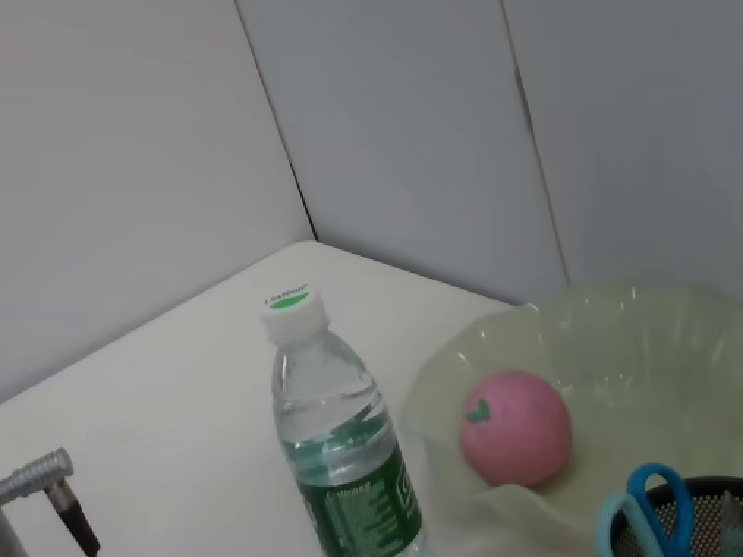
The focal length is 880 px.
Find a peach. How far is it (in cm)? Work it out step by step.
Location: (516, 425)
Opposite edges: (462, 428), (572, 428)
Span in the image = 572 - 462 = 110 px
True span ≈ 6.2 cm
Distance = focal length · true span / span in the image = 880 · 6.2 / 110 = 49.6 cm
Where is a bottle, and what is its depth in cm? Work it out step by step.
Location: (342, 463)
Opposite edges: (282, 446), (388, 411)
Span in the image = √((388 - 282)² + (446 - 411)²) = 112 px
True span ≈ 5.8 cm
Distance = focal length · true span / span in the image = 880 · 5.8 / 112 = 45.6 cm
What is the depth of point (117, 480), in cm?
67.5
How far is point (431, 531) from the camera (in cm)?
52.1
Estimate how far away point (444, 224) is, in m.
0.767
